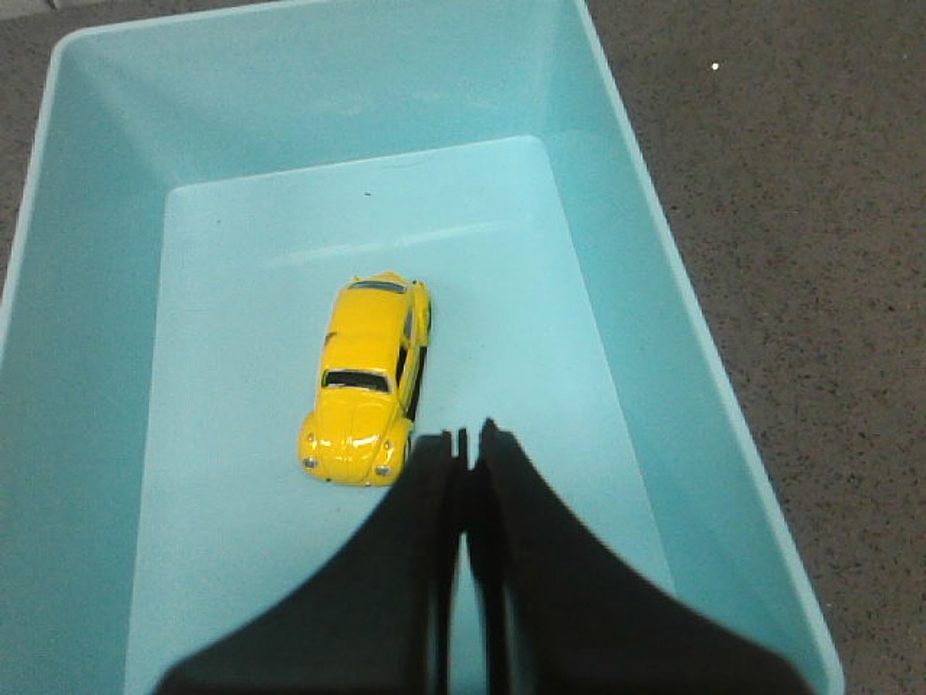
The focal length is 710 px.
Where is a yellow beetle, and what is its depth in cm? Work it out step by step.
Location: (355, 437)
Edges: (345, 484), (388, 272)
Size in the image = sqrt((388 - 345)^2 + (484 - 272)^2) = 216 px
Real size ≈ 9.8 cm
Distance from the camera = focal length * real size / size in the image = 710 * 9.8 / 216 = 32.2 cm
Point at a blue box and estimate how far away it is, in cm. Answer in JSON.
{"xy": [236, 159], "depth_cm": 39.8}
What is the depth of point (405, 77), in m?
0.37
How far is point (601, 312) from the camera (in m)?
0.34
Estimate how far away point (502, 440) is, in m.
0.12
